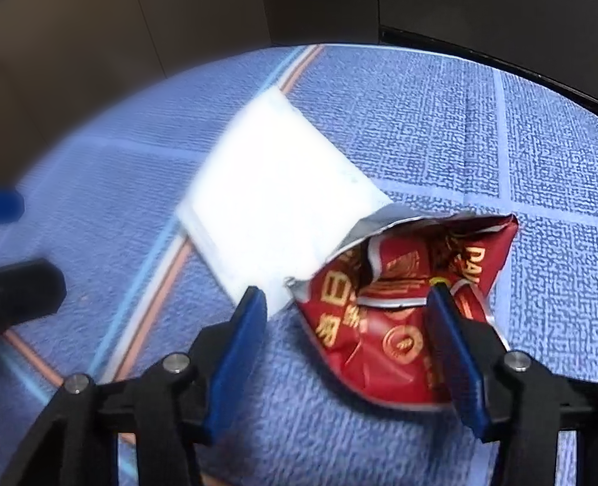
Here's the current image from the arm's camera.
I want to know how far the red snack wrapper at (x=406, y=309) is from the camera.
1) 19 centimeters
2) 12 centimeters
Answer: 2)
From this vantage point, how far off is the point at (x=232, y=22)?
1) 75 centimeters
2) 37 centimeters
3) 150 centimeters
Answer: 1)
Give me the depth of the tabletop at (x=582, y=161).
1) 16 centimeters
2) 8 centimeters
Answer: 1)
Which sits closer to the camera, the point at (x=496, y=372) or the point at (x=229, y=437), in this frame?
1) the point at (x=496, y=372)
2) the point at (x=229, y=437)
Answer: 1)
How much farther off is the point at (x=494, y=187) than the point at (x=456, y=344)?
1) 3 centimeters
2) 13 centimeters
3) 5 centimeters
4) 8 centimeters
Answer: 4)
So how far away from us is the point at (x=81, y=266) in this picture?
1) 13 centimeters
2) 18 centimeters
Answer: 2)
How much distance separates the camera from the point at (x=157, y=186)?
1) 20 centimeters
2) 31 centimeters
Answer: 1)
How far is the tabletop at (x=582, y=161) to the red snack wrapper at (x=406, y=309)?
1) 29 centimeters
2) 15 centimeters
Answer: 2)
